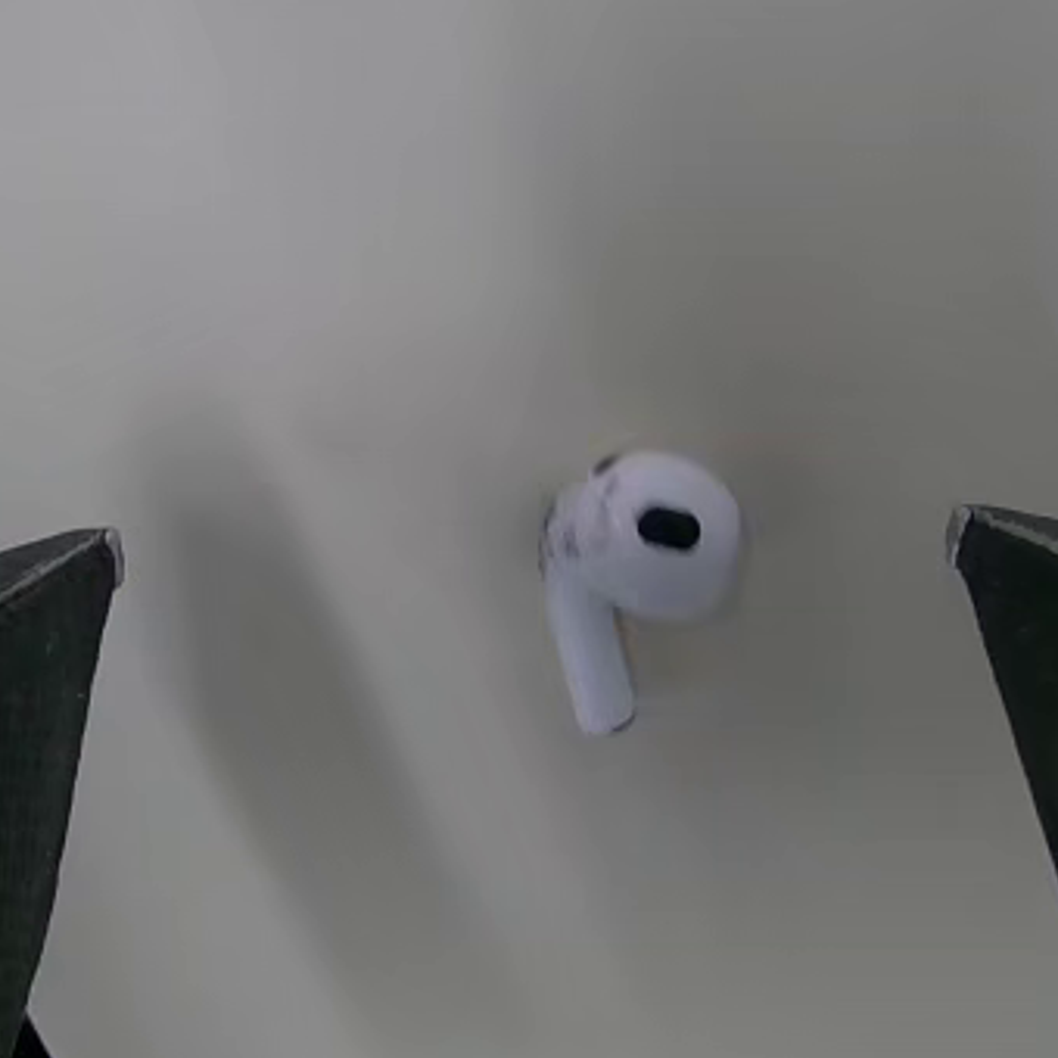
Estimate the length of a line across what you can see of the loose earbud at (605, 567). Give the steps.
True size ≈ 1.6 cm
Edge pixels: (545, 520), (676, 624)
Apparent size = √((676 - 545)² + (624 - 520)²) = 167 px
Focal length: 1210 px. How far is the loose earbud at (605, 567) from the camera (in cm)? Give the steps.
Distance from the camera = focal length × true size / apparent size = 1210 × 1.6 / 167 = 11.6 cm
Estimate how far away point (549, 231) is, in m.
0.106
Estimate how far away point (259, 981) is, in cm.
14.2
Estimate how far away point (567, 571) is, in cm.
11.4
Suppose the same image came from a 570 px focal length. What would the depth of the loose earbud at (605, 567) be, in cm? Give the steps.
Distance from the camera = focal length × true size / apparent size = 570 × 1.6 / 167 = 5.5 cm
